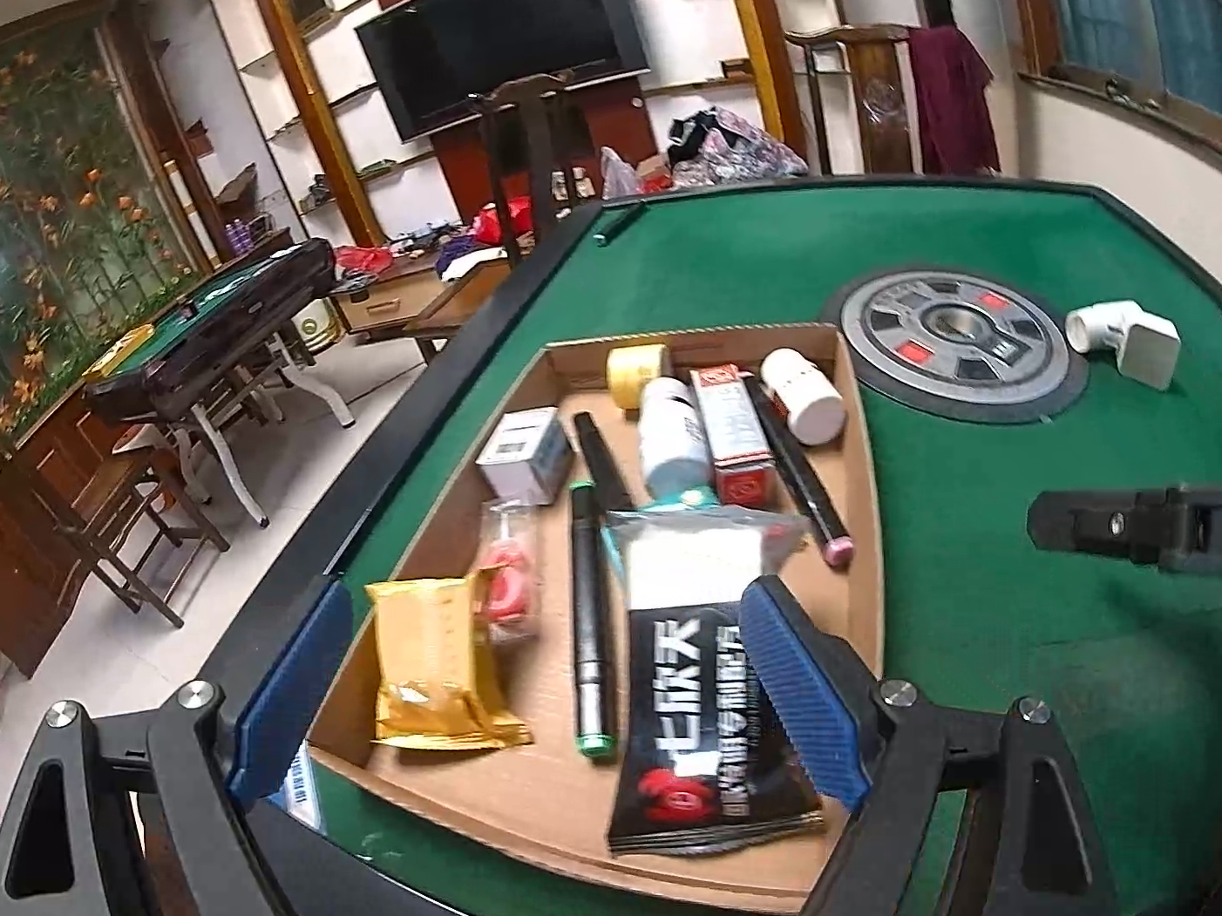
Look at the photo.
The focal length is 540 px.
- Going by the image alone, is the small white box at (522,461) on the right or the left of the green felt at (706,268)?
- left
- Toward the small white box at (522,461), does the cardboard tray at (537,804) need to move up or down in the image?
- up
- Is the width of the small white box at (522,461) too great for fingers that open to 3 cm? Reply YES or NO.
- YES
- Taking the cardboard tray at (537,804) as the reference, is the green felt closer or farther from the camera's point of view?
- farther
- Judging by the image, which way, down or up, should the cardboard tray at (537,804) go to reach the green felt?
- up
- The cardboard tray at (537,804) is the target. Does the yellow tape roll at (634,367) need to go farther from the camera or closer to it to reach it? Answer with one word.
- closer
